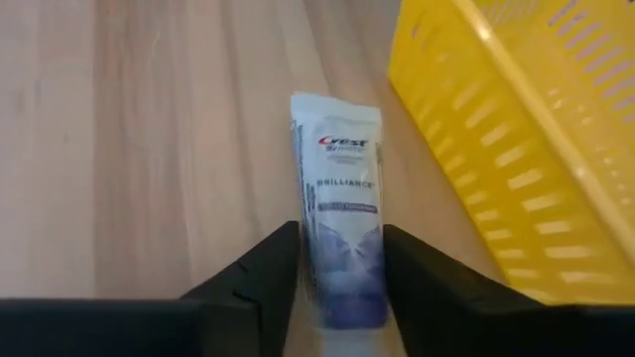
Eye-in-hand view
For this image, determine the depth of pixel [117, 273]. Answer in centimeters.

Close to 9.8 centimeters.

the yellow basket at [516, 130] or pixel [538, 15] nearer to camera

Closer: the yellow basket at [516, 130]

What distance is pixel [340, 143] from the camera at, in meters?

0.100 meters, roughly.

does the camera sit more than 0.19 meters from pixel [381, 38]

no

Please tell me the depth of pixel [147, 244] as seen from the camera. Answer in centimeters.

It's about 10.2 centimeters away.

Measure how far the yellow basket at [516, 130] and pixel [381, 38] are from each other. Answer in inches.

About 3.2 inches apart.

